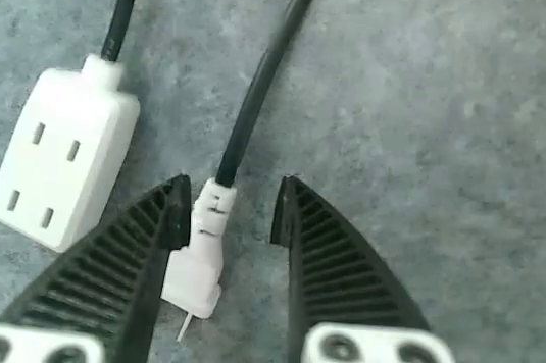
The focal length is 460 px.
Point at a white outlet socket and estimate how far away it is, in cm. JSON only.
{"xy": [61, 159], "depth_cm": 13.3}
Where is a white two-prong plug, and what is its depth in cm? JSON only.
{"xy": [197, 266], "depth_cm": 13.4}
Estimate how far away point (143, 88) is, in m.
0.147
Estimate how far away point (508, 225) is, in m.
0.125
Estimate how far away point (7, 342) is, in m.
0.071
